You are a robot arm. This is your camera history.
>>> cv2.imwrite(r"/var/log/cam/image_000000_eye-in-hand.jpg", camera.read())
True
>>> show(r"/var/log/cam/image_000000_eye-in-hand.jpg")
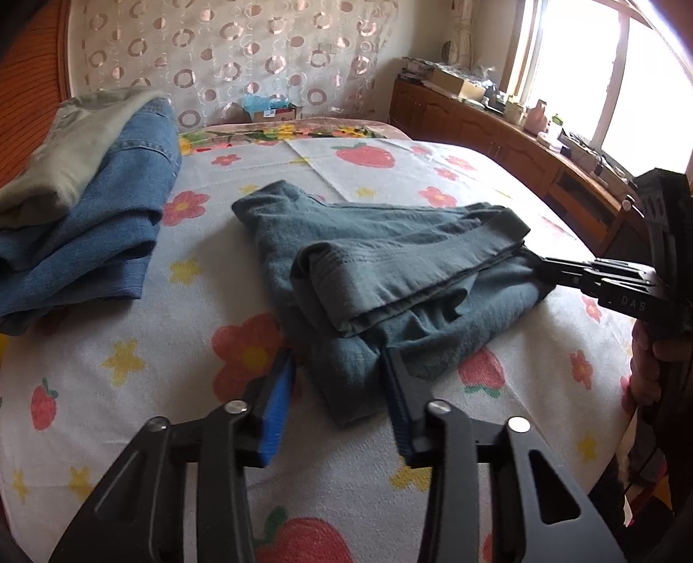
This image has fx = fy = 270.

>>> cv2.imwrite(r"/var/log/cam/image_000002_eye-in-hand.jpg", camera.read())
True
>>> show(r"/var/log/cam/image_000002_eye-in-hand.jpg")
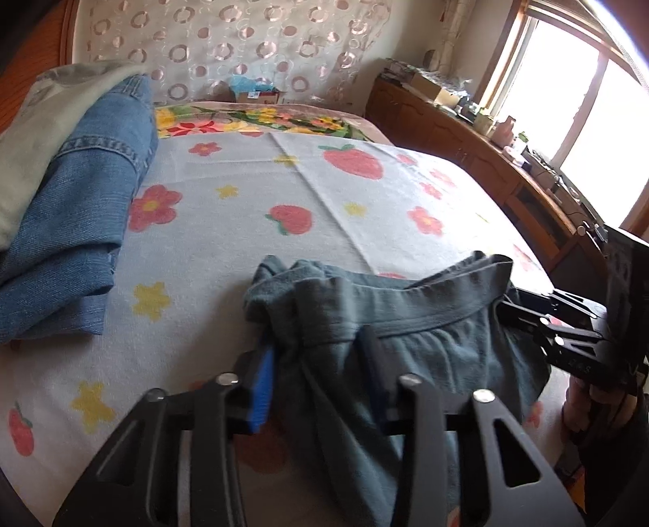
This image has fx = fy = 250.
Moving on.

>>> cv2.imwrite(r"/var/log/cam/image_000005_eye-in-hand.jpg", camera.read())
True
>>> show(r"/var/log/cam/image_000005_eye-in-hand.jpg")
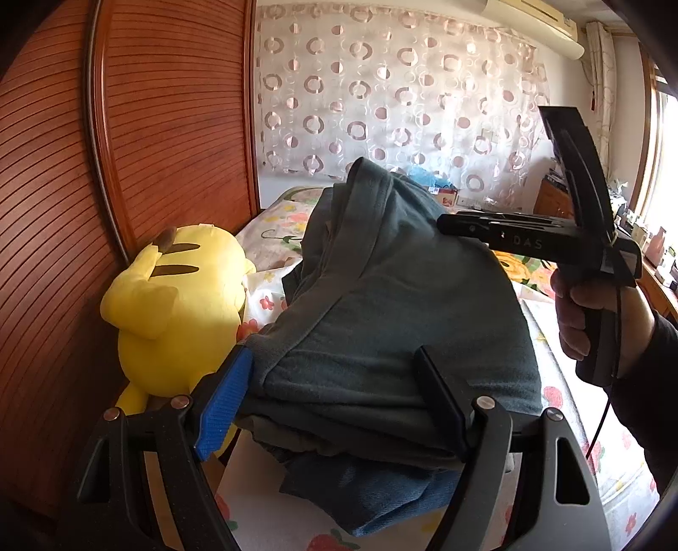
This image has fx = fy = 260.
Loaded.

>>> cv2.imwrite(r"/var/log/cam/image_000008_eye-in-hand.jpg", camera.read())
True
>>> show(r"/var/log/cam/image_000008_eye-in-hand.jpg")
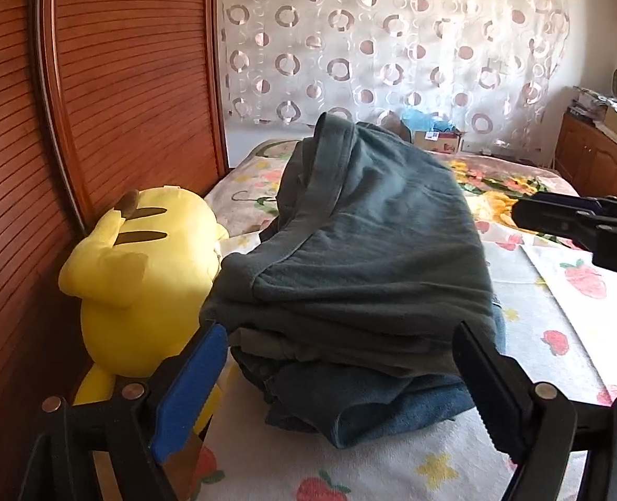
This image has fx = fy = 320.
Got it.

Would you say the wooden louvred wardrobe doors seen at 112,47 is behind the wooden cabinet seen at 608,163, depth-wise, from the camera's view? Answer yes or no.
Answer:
No
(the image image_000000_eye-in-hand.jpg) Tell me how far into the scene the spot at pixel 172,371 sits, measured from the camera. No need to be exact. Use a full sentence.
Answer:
As far as I can tell, the spot at pixel 172,371 is 12 cm from the camera.
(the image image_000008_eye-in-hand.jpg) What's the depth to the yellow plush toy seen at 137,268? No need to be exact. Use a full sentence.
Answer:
The depth of the yellow plush toy seen at 137,268 is 40 cm.
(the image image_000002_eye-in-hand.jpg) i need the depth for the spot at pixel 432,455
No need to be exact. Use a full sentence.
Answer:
Relative to the camera, the spot at pixel 432,455 sits at a depth of 4 cm.
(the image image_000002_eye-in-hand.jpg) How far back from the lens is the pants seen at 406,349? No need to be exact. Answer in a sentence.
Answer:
The distance from the camera to the pants seen at 406,349 comes out to 14 cm.
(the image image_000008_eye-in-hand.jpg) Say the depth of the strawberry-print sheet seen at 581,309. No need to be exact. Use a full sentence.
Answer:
The strawberry-print sheet seen at 581,309 is at a depth of 27 cm.
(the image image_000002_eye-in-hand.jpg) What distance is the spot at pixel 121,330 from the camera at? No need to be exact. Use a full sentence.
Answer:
The picture puts the spot at pixel 121,330 at a depth of 11 cm.
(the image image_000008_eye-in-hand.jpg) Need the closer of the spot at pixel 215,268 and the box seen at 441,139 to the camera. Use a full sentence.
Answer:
Comparing the spot at pixel 215,268 with the box seen at 441,139, the nearer to the camera is the spot at pixel 215,268.
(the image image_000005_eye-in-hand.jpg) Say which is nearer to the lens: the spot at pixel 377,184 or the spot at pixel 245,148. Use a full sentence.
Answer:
Looking at the spot at pixel 377,184 and the spot at pixel 245,148, what sits nearer the lens is the spot at pixel 377,184.
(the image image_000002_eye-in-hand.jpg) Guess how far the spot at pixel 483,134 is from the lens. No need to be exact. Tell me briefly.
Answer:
The spot at pixel 483,134 sits 128 cm from the camera.
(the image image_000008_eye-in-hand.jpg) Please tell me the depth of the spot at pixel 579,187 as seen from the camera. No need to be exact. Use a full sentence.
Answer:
Looking through the camera, the spot at pixel 579,187 is about 154 cm away.
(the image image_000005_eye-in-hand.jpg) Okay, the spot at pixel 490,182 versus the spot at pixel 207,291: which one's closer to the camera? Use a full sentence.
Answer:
Of the two, the spot at pixel 490,182 and the spot at pixel 207,291, the one nearest the camera is the spot at pixel 207,291.
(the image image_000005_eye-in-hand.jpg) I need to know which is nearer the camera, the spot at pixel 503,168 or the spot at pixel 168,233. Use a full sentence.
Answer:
The nearer to the camera, of the spot at pixel 503,168 and the spot at pixel 168,233, is the spot at pixel 168,233.
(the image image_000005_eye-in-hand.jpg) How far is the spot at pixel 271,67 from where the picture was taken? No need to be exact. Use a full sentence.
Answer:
As far as I can tell, the spot at pixel 271,67 is 138 cm from the camera.
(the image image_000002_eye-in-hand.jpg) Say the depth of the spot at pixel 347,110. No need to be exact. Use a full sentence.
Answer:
The depth at the spot at pixel 347,110 is 187 cm.
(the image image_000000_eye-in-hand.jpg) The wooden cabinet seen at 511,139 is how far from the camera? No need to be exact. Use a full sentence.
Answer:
The distance from the camera to the wooden cabinet seen at 511,139 is 117 cm.
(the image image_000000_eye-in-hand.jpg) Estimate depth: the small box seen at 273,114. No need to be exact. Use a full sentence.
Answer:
As far as I can tell, the small box seen at 273,114 is 153 cm from the camera.
